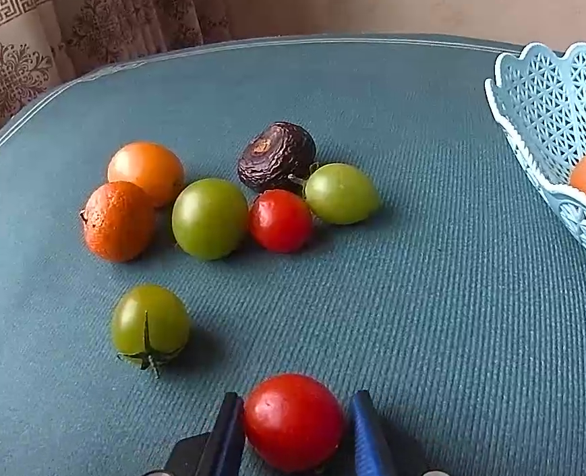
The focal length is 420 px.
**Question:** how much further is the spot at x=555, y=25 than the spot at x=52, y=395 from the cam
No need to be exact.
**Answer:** About 34 inches further away.

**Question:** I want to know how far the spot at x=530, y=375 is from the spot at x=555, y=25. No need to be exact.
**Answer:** The distance is about 55 inches.

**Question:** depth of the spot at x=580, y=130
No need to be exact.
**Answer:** The depth is 8 inches.

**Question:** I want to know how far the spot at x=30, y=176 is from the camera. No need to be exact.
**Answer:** 11 inches from the camera.

